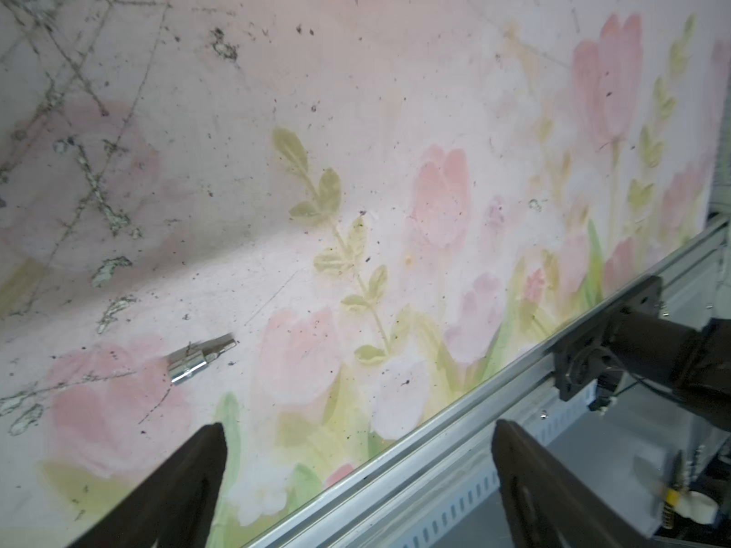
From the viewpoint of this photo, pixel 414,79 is 7 in away.
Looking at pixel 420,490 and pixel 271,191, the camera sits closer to pixel 271,191.
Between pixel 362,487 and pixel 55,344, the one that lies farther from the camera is pixel 362,487.
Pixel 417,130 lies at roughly 8 in from the camera.
